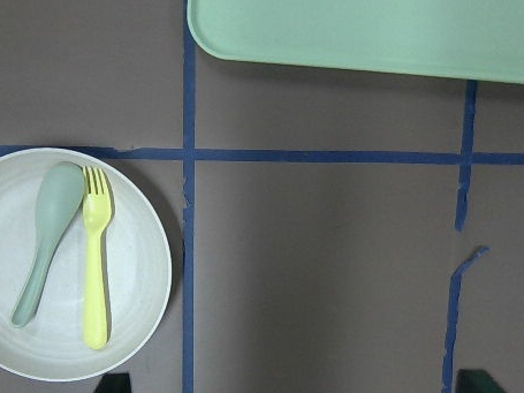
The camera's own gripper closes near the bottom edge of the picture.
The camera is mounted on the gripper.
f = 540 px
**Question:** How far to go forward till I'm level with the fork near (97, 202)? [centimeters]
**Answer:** roughly 30.3 cm

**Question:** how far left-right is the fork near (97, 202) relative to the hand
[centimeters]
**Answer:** left: 15.0 cm

